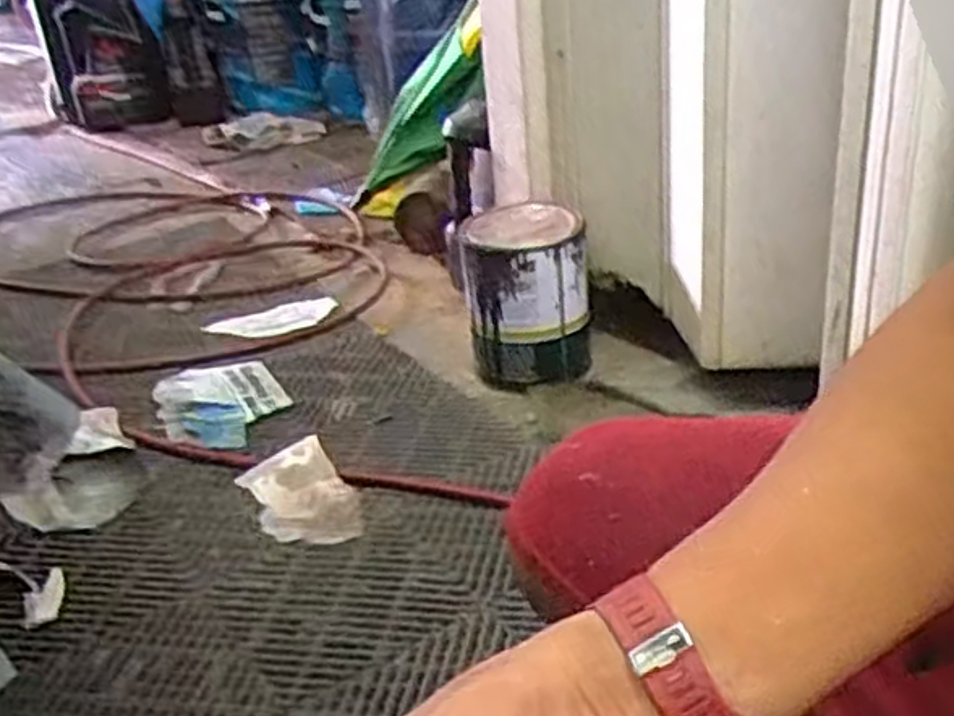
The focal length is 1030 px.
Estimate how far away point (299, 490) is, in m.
1.130
